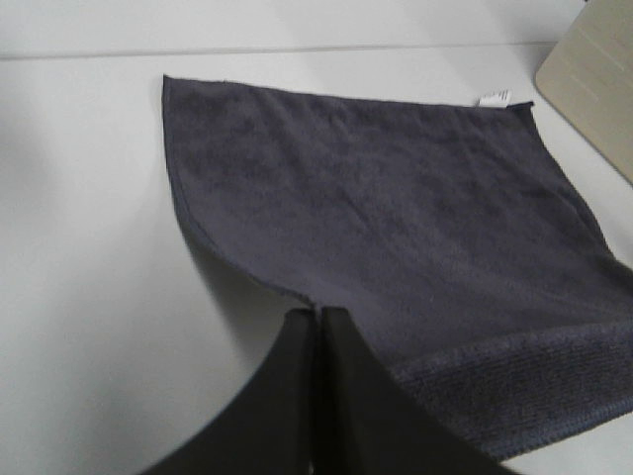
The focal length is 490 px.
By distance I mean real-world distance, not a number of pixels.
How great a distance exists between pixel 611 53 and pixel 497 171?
0.16m

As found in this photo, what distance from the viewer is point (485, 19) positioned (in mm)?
570

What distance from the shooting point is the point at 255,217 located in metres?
0.30

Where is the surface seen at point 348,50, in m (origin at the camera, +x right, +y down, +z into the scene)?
(0.031, -0.150, 0.444)

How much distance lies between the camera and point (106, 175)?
285 mm

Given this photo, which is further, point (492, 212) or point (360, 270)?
point (492, 212)

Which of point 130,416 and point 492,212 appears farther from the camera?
point 492,212

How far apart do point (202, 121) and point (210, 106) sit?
0.02 meters

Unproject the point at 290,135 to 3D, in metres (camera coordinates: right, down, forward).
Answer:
(-0.018, -0.059, 0.354)

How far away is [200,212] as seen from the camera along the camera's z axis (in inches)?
11.42

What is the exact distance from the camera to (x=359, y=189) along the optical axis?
0.34 meters

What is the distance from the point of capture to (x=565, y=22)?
63.7 cm

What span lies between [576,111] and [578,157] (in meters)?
0.05

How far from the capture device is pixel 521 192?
0.39m

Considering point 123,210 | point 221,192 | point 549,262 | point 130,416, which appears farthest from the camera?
point 549,262

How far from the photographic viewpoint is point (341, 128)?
1.232 ft

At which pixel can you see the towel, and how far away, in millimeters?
(396,208), 336 millimeters

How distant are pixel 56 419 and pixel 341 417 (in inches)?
7.17
